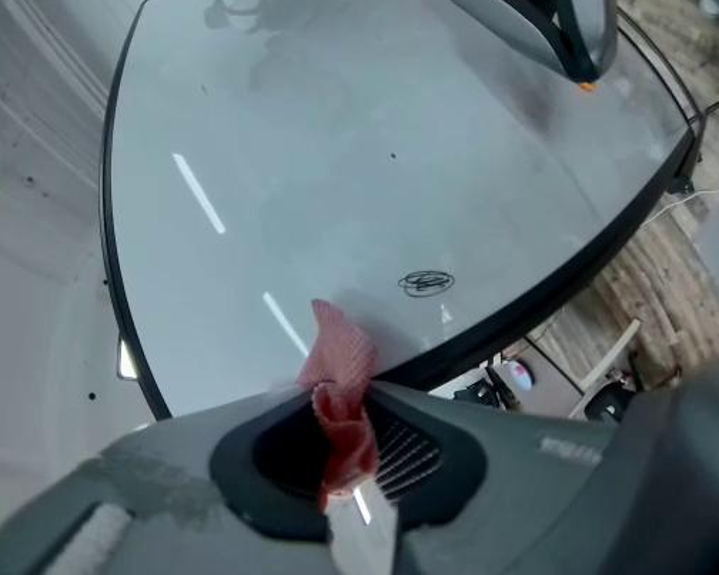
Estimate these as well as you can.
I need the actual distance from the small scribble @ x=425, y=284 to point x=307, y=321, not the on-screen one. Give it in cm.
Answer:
7.1
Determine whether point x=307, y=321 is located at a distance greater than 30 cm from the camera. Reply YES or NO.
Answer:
NO
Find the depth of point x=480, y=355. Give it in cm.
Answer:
11.7
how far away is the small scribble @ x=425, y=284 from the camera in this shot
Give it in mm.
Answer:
118
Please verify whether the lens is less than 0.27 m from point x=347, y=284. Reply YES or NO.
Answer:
YES
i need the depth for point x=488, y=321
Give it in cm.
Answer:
11.7
